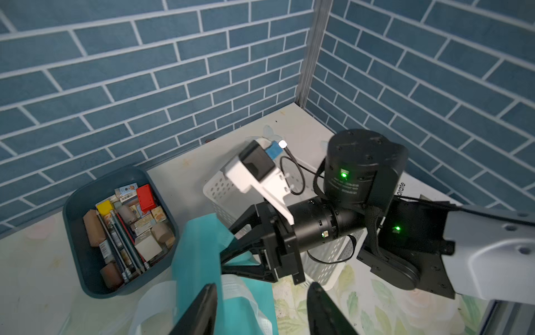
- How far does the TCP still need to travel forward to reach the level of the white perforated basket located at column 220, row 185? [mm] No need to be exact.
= 326
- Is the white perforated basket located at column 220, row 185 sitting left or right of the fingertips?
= left
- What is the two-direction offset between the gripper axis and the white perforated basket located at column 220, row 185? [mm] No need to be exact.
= 97 to the left, 124 down
